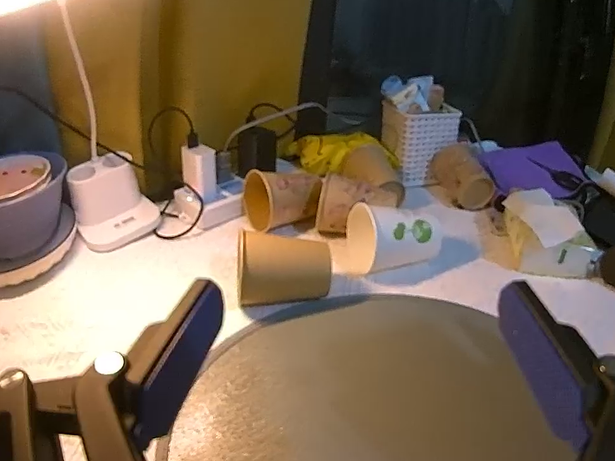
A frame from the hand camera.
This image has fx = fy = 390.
Q1. Which side of the plain brown paper cup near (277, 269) would I tap, left or right as seen in the image, to move it farther from the desk lamp?
A1. Left.

Q2. Which way, right or left, would the desk lamp travel in the picture if someone kicked it straight away from the plain brown paper cup?
A2. Left.

